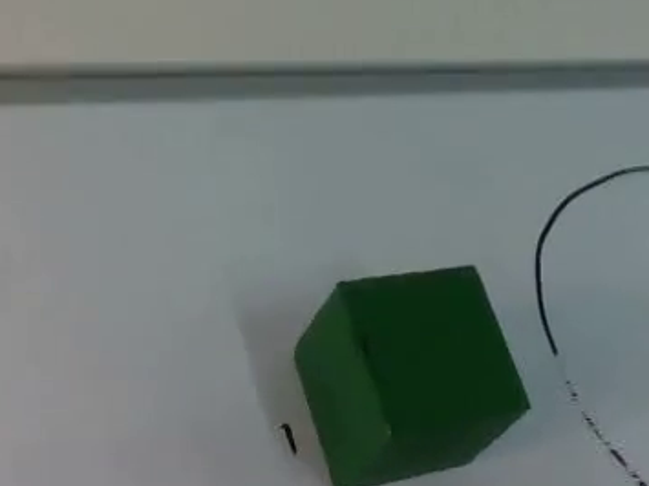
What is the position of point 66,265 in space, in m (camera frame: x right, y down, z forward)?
(-0.082, 0.007, 0.373)

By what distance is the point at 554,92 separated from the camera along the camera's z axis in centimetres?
50.0

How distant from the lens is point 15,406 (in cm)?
34.2

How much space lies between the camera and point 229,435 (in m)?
0.36

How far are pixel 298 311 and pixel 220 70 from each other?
107 mm

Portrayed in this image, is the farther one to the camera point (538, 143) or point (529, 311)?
point (538, 143)

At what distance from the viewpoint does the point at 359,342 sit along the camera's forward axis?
0.33m

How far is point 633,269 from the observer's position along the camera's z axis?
45.7cm

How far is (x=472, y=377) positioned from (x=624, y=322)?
12.8cm

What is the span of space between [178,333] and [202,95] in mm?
103

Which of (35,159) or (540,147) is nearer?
(35,159)

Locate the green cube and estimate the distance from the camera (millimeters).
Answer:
(412, 377), 329 millimeters

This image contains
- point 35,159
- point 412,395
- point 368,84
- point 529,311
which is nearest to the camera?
point 412,395

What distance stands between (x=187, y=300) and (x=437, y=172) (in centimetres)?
12.3

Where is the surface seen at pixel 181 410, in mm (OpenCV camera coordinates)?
(-44, 52, 358)

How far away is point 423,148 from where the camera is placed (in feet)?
1.49

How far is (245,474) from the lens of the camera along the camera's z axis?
35.3 cm

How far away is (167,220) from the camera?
394 millimetres
